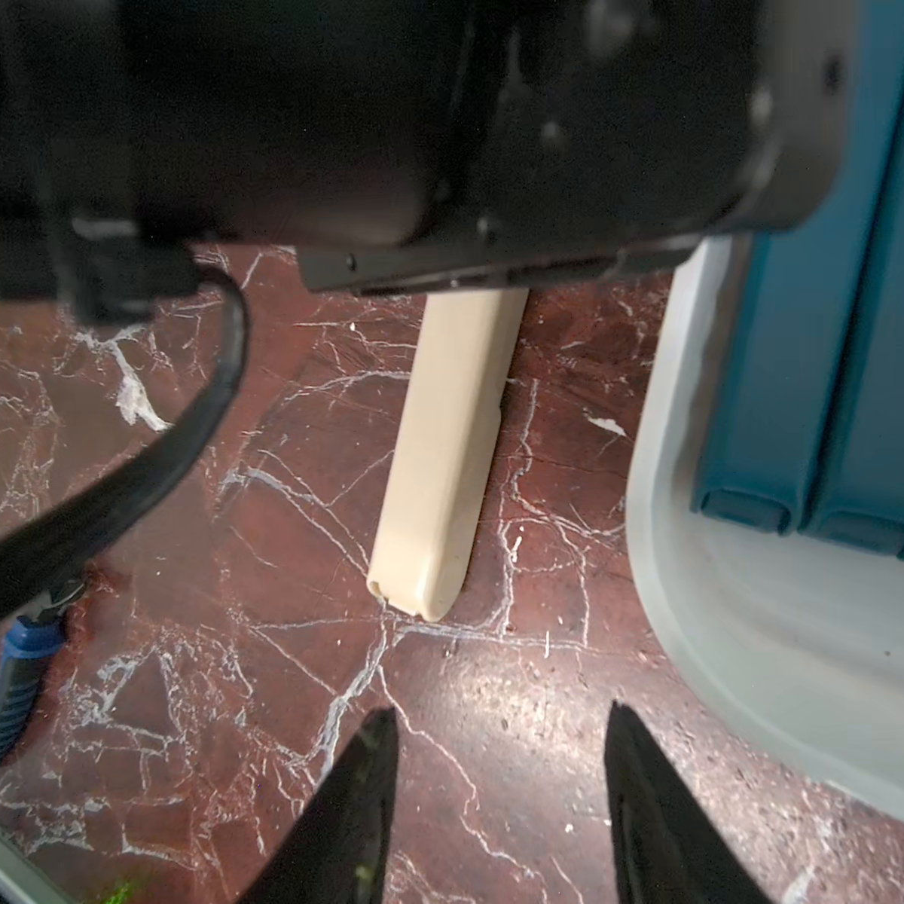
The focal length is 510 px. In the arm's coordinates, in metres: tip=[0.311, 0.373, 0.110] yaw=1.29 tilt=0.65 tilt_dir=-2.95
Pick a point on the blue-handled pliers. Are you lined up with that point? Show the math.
Blue-handled pliers: pixel (35, 635)
Where the gripper would land if lowered vertically: (587, 623)
Error right in the image ≈ -0.287 m
Error up in the image ≈ -0.026 m
Image right, in the arm's axes = (cos(yaw), sin(yaw)) = (cos(1.29), sin(1.29)) = (0.277, 0.961)
Image up, in the arm's axes = (-sin(yaw), cos(yaw)) = (-0.961, 0.277)
Move = error right × image right + error up × image up = -0.287 × (0.277, 0.961) + (-0.026) × (-0.961, 0.277) = (-0.055, -0.283) m
New position = tip + move = (0.311, 0.373) + (-0.055, -0.283) = (0.256, 0.090) m
Length of the move = √((-0.055)² + (-0.283)²) = 0.288 m
Lined up (within 0.02 m)? 0.288 ≥ 0.02, so no
